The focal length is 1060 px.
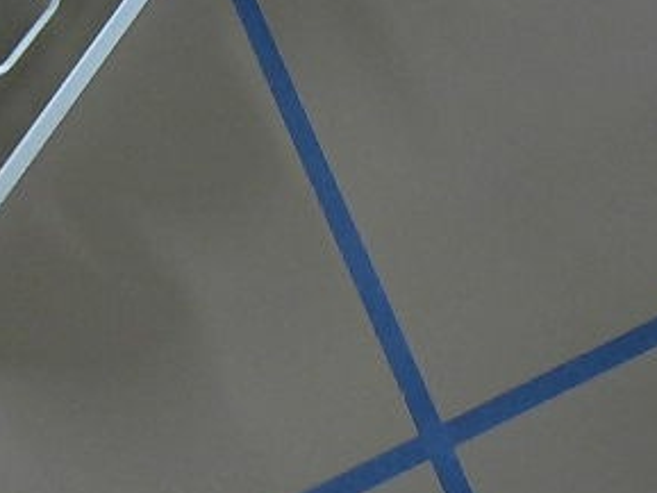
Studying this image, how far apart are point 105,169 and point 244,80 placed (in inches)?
2.67

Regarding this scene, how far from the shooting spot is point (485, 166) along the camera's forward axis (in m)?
0.421

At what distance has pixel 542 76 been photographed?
42.1 cm

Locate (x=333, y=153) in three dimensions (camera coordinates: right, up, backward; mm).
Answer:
(2, 38, -435)

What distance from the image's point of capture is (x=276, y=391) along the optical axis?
0.426 metres

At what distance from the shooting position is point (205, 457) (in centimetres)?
42.9

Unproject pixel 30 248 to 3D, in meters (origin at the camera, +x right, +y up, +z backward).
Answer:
(-0.121, 0.000, -0.456)

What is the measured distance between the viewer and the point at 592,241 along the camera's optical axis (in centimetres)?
40.8

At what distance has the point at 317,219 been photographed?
432mm

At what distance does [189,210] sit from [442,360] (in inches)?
4.73

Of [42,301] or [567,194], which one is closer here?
[567,194]

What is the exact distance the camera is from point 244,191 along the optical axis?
0.440m

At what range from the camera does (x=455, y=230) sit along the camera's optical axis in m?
0.420

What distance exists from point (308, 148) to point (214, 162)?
39mm

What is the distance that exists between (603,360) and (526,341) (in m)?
0.030

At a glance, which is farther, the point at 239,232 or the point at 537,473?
the point at 239,232

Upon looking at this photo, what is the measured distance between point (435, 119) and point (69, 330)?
0.556 ft

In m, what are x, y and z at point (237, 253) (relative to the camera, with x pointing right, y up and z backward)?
(-0.036, -0.002, -0.437)

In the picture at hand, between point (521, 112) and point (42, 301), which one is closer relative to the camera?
point (521, 112)

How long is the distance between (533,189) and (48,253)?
199 millimetres

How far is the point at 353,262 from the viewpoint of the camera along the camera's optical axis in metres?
0.427
